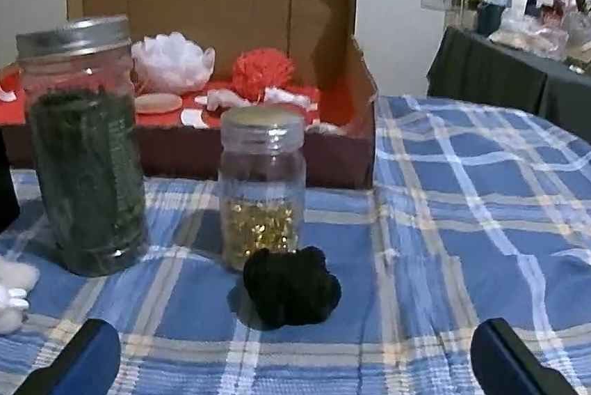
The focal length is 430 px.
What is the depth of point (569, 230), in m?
0.269
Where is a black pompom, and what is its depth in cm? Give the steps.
Position in the image: (290, 287)
Edges: (246, 290), (338, 281)
Size in pixels = √((338 - 246)² + (290 - 281)²) = 92 px
Physical size ≈ 4.1 cm
Distance = focal length · physical size / size in pixels = 430 · 4.1 / 92 = 19.2 cm
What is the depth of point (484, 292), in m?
0.199
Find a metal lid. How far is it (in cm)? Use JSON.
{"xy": [90, 35], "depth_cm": 15.5}
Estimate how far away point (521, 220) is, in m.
0.277
